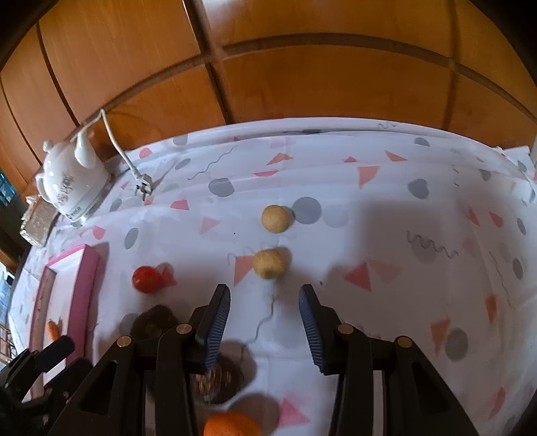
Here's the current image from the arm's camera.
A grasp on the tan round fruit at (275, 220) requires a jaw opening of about 2.6 centimeters.
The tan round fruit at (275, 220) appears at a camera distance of 19.2 centimeters.
